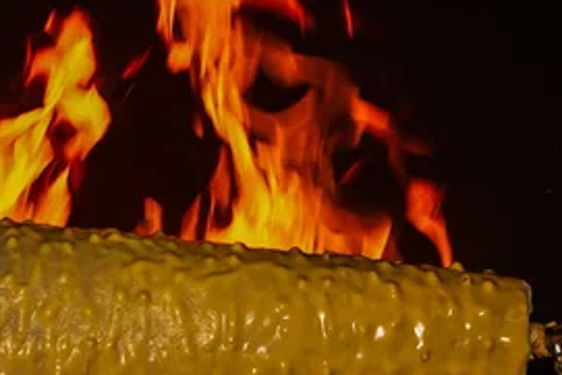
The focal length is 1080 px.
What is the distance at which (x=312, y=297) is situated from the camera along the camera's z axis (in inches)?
62.3

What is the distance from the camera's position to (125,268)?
1.51 meters

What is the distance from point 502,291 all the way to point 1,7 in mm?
1398

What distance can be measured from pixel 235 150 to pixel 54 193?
1.56ft

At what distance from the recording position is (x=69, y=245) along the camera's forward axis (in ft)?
4.94

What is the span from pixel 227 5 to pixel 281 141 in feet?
1.31

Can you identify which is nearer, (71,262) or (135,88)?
(71,262)

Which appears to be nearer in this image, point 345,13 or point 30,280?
point 30,280

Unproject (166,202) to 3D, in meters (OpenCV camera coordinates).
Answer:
(-0.30, 0.04, 2.81)

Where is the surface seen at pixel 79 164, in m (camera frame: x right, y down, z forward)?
(-0.51, -0.06, 2.71)

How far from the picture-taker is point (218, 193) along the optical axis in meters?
2.81

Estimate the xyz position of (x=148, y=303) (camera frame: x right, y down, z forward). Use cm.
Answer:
(-19, 16, 151)

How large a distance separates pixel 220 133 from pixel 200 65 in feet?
0.63

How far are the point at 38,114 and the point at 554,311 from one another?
4.81 ft

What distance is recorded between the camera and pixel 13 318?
1.45m

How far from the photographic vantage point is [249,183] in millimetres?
2816

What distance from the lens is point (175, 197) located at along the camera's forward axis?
2.81 m

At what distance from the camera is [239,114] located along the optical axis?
109 inches

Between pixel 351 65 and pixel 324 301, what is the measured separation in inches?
49.1

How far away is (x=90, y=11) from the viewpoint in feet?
8.34

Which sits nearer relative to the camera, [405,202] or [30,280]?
[30,280]
